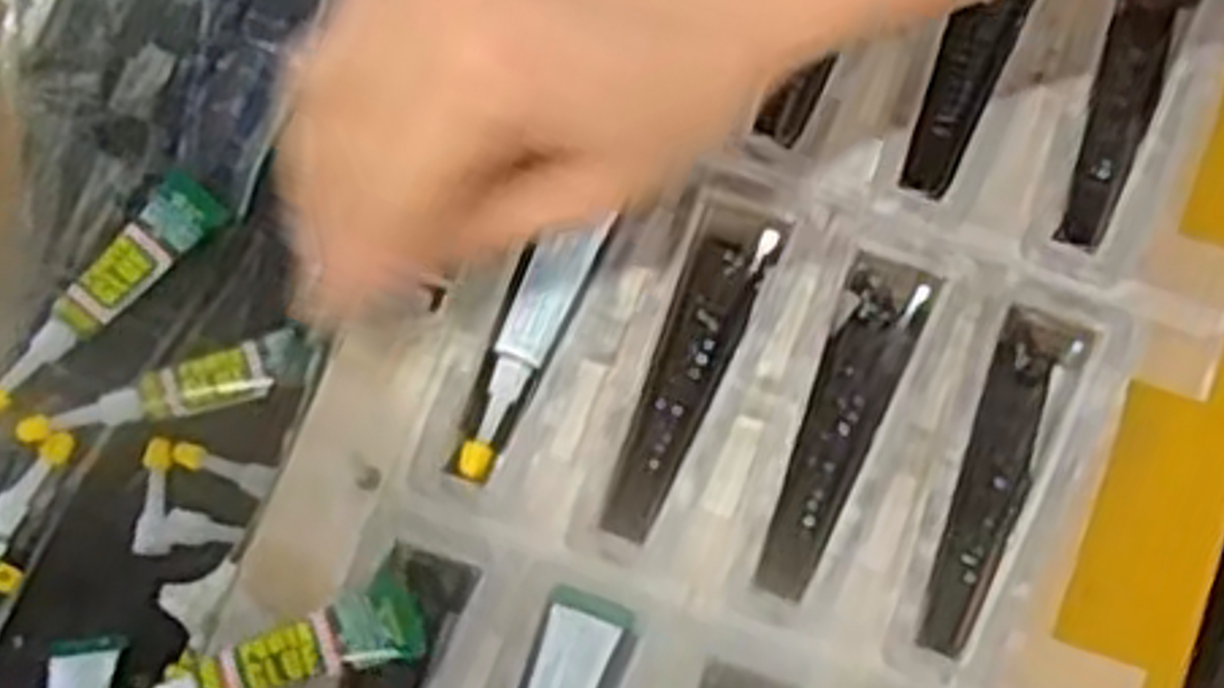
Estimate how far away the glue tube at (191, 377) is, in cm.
43.0
